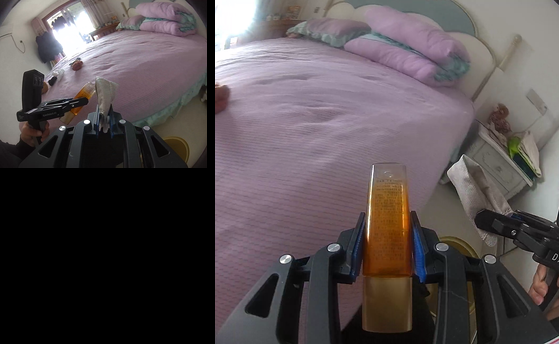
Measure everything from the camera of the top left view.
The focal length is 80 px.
The distance between the lens and pixel <70, 116> is 17.0cm.
Pixel <147, 69> sits 22.4cm from the camera.
The range from the camera to pixel <77, 120> is 20.0cm.
Pixel <56, 72> lies at roughly 53.3cm from the camera.
Between pixel <79, 52> and pixel <78, 41>, the one that lies farther from the camera is pixel <78, 41>.
The camera is separated from pixel <69, 50> by 258.9cm.
As the crow flies, pixel <69, 50> to pixel <70, 116> is 307.2cm.
